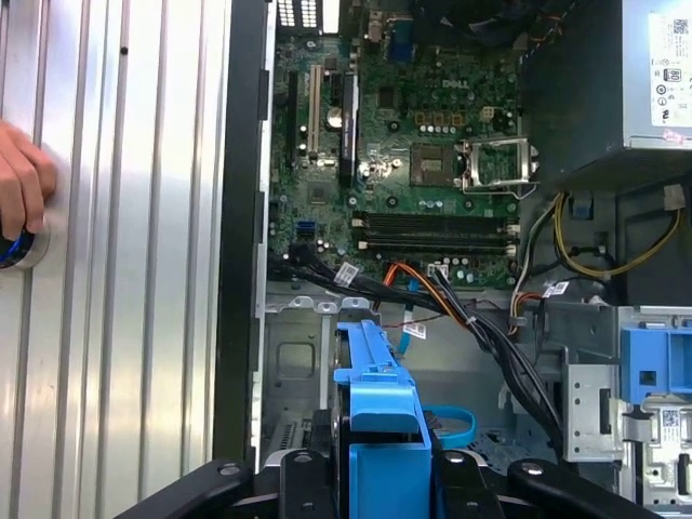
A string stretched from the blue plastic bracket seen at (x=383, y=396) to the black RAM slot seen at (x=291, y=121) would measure 34.7 centimeters.
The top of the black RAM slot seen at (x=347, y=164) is 8.8 centimeters above the table.
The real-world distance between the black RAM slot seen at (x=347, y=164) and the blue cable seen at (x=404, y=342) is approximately 15.7 centimeters.
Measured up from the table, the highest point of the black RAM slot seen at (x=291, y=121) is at 2.4 centimeters.
